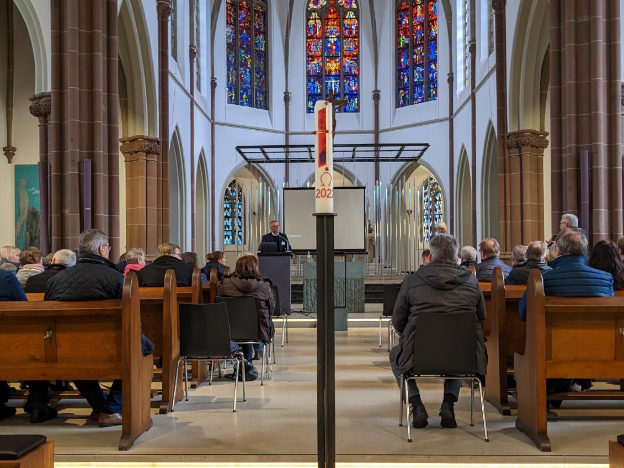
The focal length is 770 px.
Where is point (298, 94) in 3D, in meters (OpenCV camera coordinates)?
(-0.44, -4.58, 25.11)

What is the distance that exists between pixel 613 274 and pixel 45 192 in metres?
7.58

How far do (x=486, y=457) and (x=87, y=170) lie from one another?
7657mm

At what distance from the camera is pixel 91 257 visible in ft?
16.4

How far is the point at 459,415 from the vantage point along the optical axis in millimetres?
5304

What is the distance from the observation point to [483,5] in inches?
698

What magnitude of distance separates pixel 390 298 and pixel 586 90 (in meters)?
3.95

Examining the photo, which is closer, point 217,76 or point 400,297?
point 400,297

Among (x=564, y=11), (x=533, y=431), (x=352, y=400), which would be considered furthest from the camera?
(x=564, y=11)

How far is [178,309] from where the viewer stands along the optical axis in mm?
5942

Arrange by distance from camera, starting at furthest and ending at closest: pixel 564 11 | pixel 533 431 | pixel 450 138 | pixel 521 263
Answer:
pixel 450 138 → pixel 564 11 → pixel 521 263 → pixel 533 431

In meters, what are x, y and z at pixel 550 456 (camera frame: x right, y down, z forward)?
(1.28, 1.19, 4.15)

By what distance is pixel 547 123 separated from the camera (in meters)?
15.8

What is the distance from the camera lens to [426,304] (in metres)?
4.89

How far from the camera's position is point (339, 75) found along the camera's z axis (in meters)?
25.3

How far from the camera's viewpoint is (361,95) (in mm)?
25196

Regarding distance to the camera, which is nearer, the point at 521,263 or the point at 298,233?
the point at 521,263

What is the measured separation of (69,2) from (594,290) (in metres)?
8.18

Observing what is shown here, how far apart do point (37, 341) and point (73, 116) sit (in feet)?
20.7

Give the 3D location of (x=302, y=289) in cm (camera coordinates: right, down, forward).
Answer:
(-23, 126, 1748)

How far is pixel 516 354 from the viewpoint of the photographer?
16.3 feet

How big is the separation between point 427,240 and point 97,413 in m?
20.0
